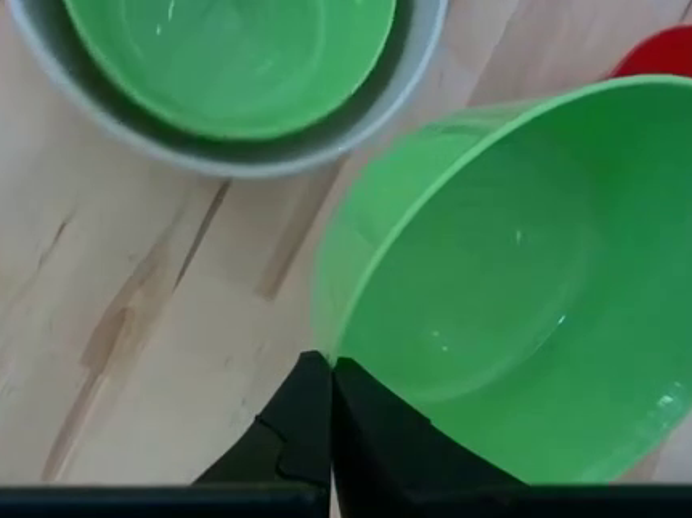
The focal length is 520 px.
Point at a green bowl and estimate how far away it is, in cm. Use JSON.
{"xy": [240, 64], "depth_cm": 23.8}
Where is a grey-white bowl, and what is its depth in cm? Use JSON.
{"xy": [286, 154], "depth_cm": 22.2}
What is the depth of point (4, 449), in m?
0.227
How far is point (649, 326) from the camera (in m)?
0.151
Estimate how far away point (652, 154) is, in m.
0.131
